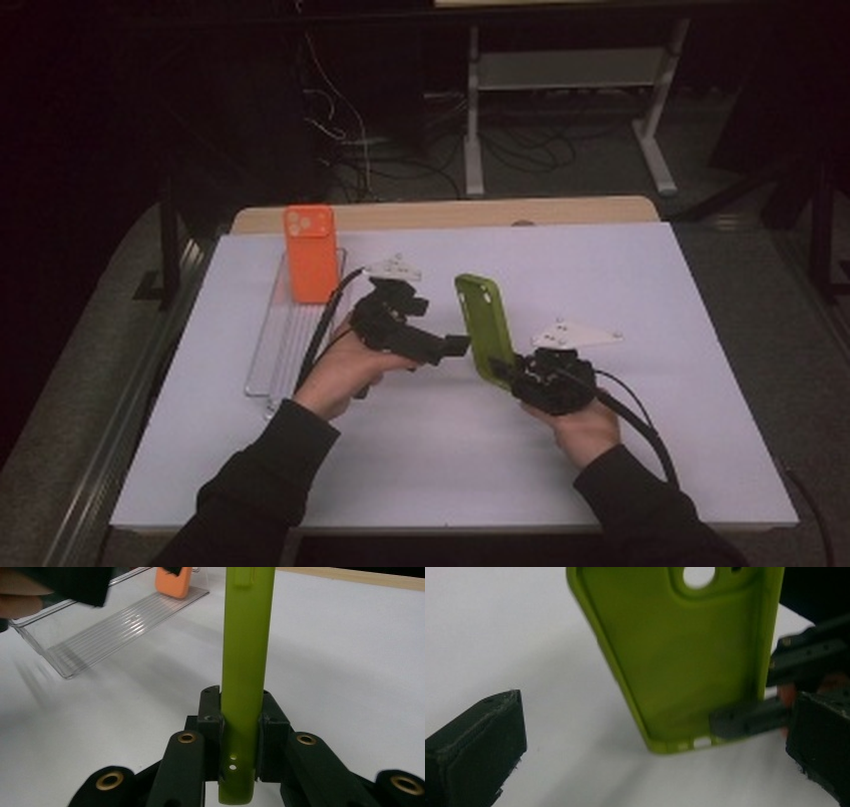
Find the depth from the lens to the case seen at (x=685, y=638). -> About 125 millimeters.
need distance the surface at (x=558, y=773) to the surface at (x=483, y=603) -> About 183 millimeters.
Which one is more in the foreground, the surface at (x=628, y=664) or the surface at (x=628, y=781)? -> The surface at (x=628, y=664).
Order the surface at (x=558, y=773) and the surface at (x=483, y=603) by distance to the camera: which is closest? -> The surface at (x=558, y=773).
